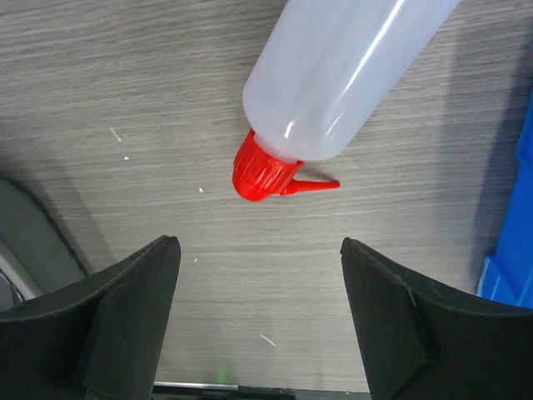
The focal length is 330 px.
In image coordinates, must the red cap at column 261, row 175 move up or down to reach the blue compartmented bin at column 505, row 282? down
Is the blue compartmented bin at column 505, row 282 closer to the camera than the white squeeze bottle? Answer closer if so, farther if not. farther
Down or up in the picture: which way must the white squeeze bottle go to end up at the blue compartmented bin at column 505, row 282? down
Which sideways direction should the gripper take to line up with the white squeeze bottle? right
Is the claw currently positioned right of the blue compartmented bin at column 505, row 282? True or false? false
